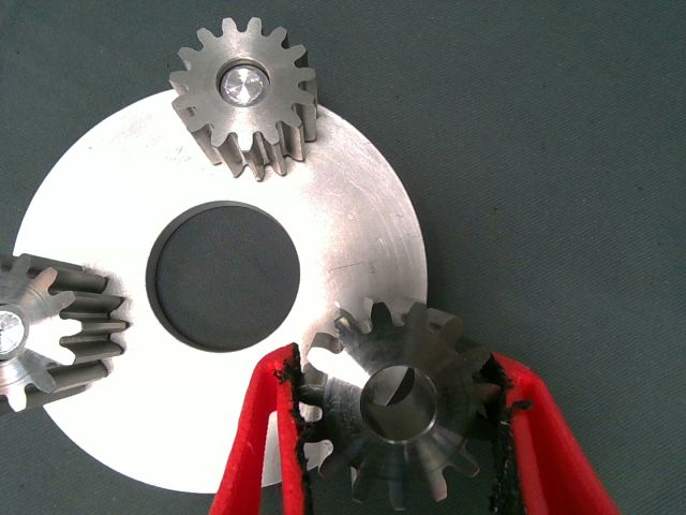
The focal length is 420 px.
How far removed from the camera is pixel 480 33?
164 mm

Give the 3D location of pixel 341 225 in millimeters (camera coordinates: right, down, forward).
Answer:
(-3, -12, 142)

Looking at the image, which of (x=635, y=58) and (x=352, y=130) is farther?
(x=635, y=58)

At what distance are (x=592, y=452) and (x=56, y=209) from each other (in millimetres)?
200

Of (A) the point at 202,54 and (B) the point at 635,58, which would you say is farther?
(B) the point at 635,58

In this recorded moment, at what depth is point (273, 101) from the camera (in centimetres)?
11.7

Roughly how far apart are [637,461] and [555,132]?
12.4 cm

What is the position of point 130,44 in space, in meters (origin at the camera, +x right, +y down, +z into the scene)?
(-0.081, -0.080, 0.152)

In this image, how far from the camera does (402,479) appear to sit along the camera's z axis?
0.260 feet

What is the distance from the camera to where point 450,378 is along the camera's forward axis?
0.082 meters

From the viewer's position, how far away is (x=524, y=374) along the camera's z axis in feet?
0.270

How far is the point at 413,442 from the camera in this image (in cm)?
7.9

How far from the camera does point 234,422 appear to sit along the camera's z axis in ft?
0.429

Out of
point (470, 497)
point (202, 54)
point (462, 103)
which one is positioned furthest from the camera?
point (462, 103)

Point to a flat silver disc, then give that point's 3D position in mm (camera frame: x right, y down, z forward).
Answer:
(354, 231), at (1, -10, 142)

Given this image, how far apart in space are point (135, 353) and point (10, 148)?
0.281 feet

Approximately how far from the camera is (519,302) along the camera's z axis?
0.151 meters

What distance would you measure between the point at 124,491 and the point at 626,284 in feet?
0.616
